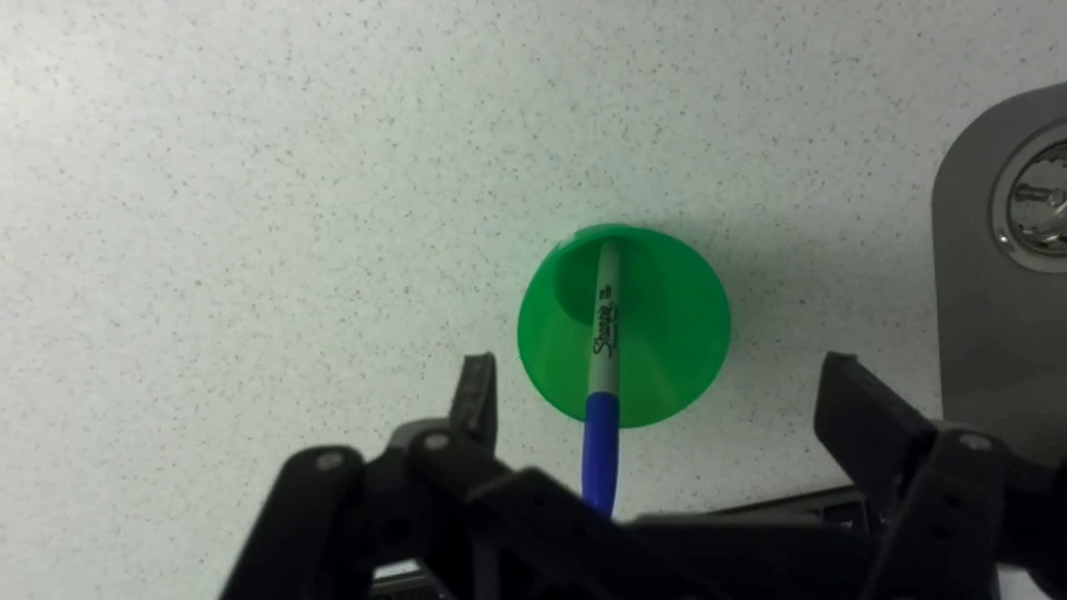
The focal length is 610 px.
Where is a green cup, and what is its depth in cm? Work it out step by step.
Position in the image: (676, 363)
Opposite edges: (520, 310), (727, 341)
Apparent span = √((727 - 520)² + (341 - 310)²) = 209 px
Real span ≈ 7.7 cm
Distance from the camera = focal length · real span / apparent span = 610 · 7.7 / 209 = 22.5 cm
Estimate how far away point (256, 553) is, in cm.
8.7
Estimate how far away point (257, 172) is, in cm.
28.4
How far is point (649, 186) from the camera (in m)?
0.286
